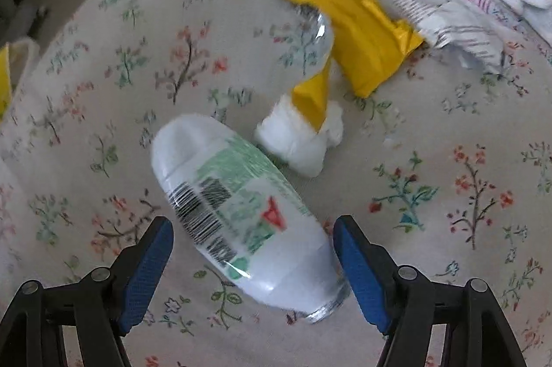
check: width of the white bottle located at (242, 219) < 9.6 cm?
yes
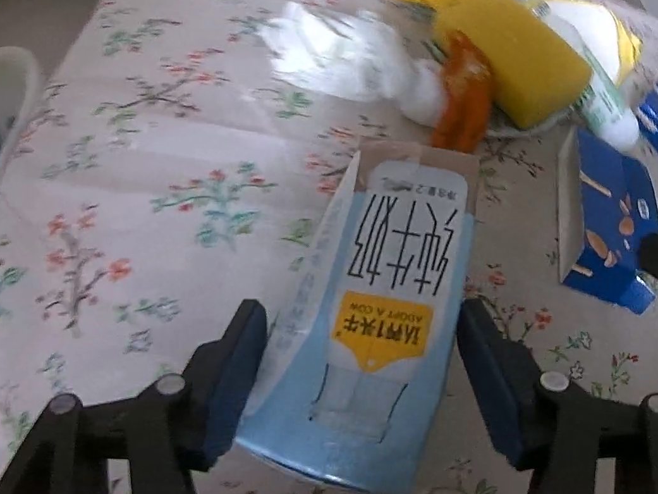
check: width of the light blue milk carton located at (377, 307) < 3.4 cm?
no
